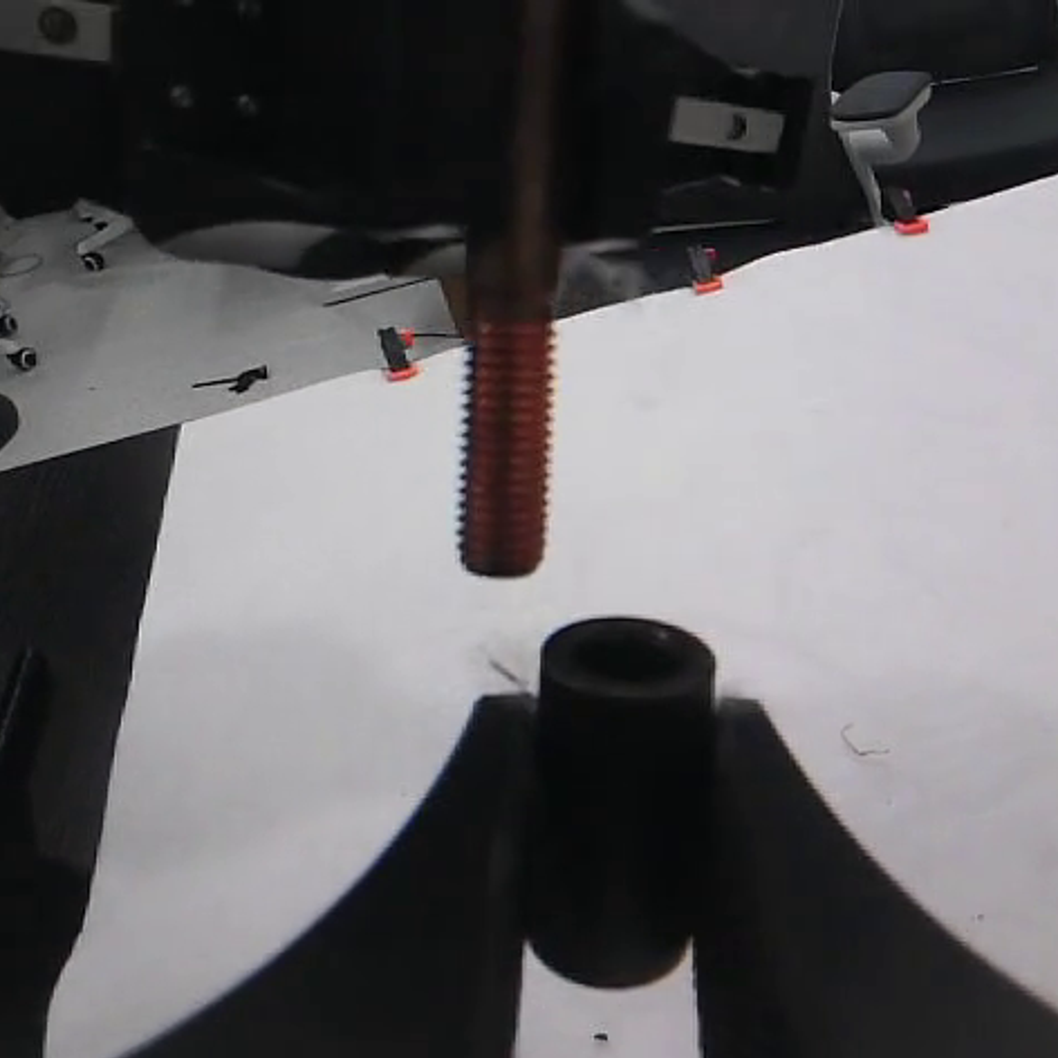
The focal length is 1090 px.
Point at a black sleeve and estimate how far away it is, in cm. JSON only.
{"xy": [628, 794], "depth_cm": 9.9}
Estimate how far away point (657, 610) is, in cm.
42.0
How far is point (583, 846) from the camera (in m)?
0.10
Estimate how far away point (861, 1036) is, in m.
0.06
